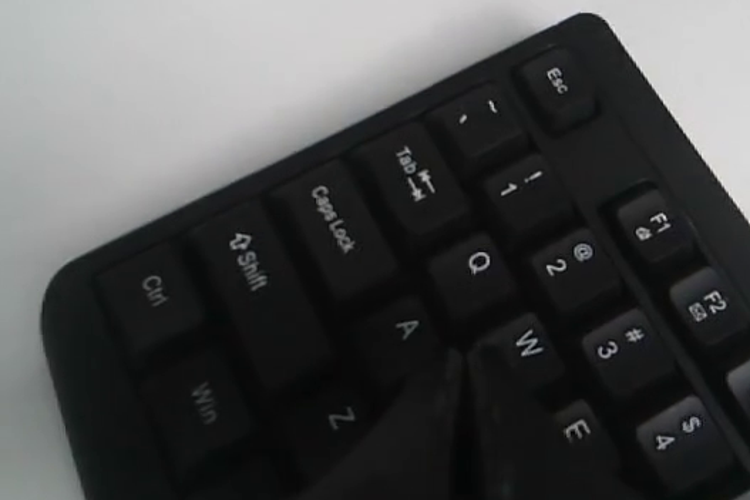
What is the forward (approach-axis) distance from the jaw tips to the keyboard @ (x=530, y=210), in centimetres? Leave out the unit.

3.7

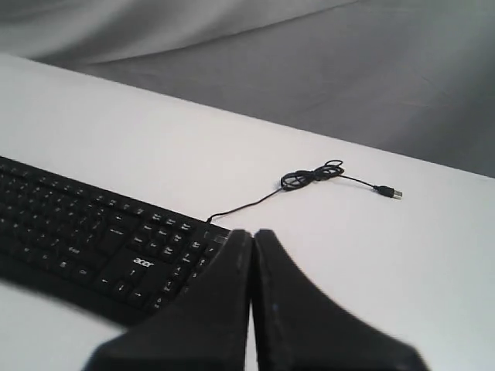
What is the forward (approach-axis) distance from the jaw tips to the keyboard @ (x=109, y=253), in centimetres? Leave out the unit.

24.8

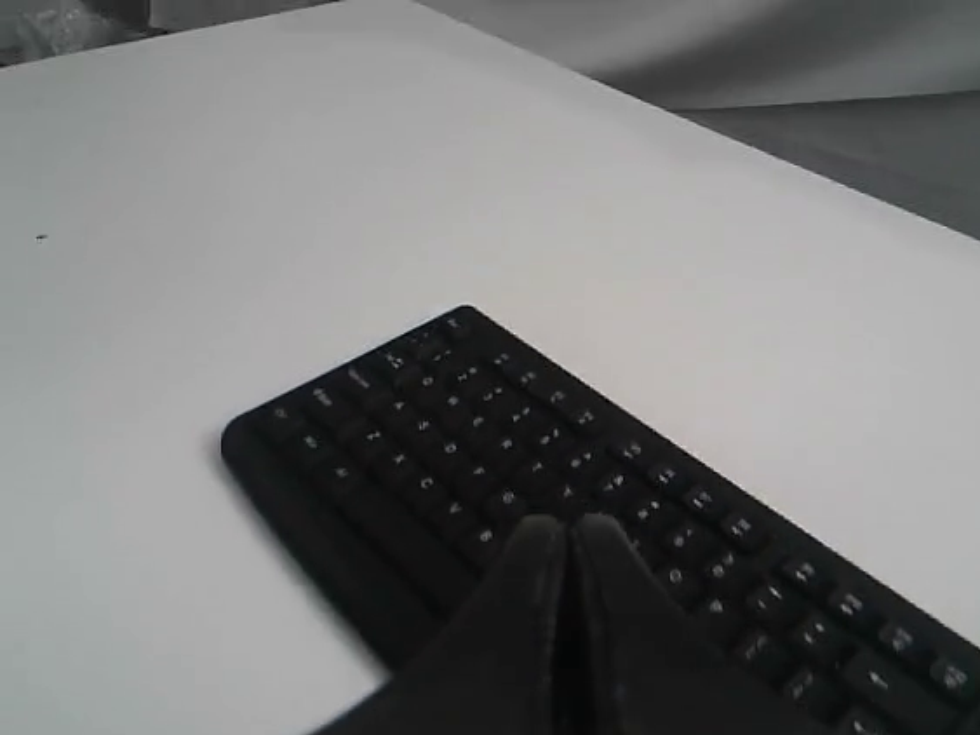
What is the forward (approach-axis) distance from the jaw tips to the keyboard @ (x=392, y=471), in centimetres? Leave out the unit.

21.7

